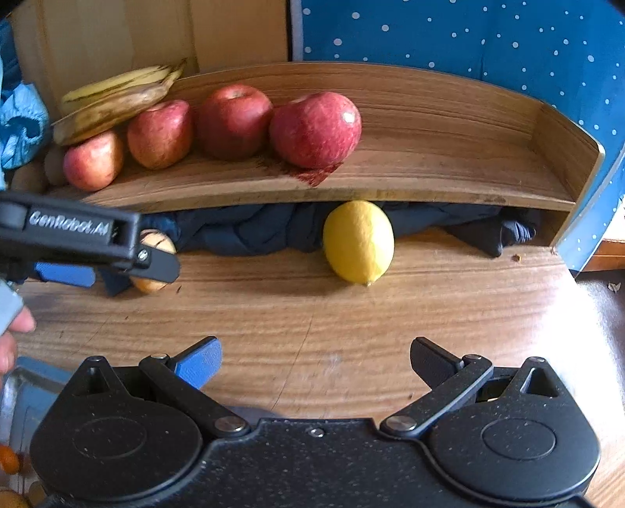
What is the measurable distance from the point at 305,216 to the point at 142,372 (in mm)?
185

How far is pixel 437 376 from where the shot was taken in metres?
0.103

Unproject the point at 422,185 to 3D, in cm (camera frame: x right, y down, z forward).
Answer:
(8.2, -6.6, 20.9)

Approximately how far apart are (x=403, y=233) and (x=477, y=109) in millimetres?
168

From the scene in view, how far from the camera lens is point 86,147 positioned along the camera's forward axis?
179mm

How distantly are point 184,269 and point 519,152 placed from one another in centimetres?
37.6

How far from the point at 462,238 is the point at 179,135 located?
27.6cm

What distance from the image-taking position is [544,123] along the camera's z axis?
228 mm

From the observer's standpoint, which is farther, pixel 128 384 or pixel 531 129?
pixel 531 129

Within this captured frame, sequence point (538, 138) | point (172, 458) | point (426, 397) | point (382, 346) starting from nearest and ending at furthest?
point (172, 458)
point (426, 397)
point (382, 346)
point (538, 138)

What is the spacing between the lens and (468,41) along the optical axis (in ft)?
0.633

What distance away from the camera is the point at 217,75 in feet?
0.714

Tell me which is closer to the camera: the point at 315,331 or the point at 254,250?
the point at 315,331

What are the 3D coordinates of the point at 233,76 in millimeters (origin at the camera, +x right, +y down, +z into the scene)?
(-78, -180, 221)

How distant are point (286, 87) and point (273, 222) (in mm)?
130

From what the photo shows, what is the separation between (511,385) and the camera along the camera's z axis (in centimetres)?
6.6

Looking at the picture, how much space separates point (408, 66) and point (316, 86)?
95mm

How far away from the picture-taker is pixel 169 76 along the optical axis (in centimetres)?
20.3

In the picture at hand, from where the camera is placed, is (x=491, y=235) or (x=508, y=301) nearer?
(x=508, y=301)

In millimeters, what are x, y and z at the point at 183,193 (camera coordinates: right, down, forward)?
(-105, -60, 207)

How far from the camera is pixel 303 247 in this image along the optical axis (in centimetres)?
25.2

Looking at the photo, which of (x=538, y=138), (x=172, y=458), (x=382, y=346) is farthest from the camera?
(x=538, y=138)

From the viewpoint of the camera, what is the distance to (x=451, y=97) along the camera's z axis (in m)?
0.236
